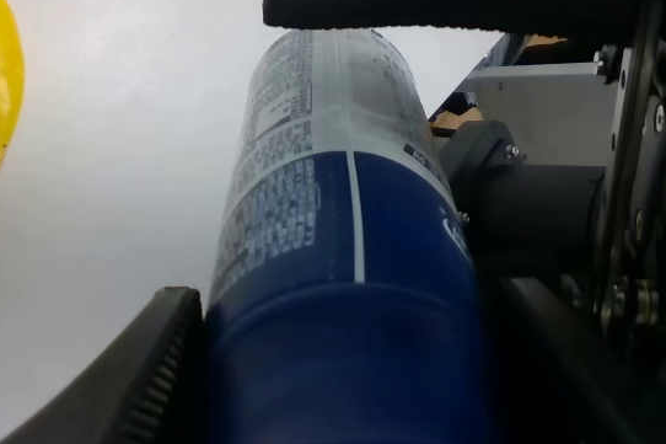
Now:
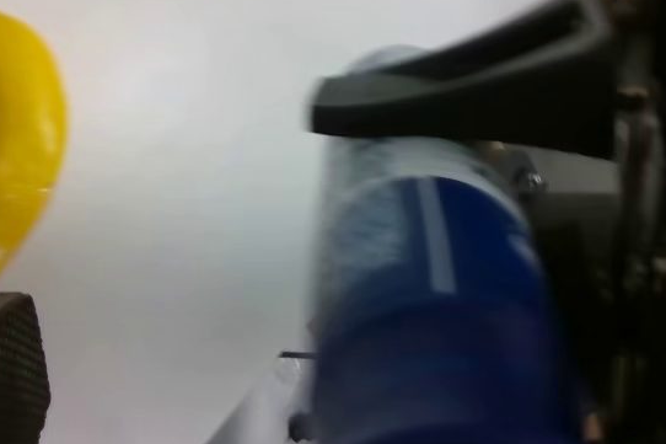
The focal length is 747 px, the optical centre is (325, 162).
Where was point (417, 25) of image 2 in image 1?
out of view
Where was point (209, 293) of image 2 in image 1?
[173, 264]
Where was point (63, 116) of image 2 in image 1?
[19, 74]
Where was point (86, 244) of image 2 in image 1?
[43, 210]
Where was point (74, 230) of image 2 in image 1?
[30, 195]
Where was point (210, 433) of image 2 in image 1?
hidden
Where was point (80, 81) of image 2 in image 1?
[39, 39]
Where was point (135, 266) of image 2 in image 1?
[95, 234]
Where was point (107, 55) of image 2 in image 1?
[69, 13]
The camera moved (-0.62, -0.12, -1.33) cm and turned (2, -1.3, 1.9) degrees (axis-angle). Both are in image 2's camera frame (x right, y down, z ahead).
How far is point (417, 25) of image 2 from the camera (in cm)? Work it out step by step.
In image 1: out of view, so can't triangulate
Depth by eye ~ 53.8 cm
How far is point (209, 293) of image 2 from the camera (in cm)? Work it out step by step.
In image 1: (173, 264)
Lens distortion: small
Without the rotation = (173, 264) rotated by (-2, 1.3, -1.9) degrees = (194, 295)
Shift in x = 194 - 209 = -15 px
Pixels from centre = 194 - 325 = -131 px
Depth = (focal length * move right - pixels from centre * move ahead) / shift = (747 * (-0.62) - (-131) * (-1.33)) / (-15) = (-463.14 - 174.23) / (-15) = -637.37 / (-15) = 42.5 cm
